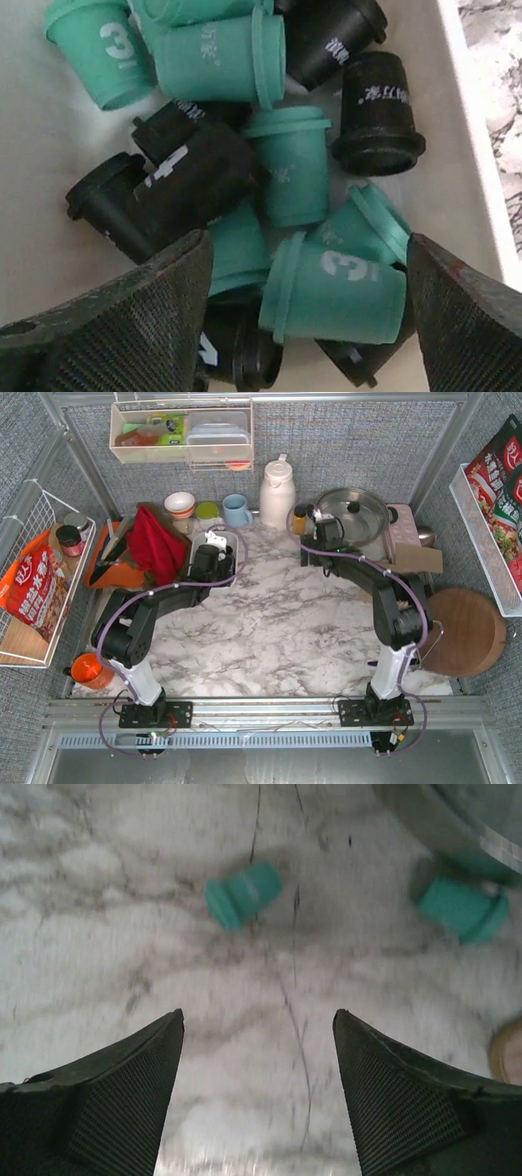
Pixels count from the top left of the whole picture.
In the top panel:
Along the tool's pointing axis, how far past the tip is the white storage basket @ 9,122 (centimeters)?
4.2 cm
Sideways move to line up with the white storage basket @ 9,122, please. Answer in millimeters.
Left 101 mm
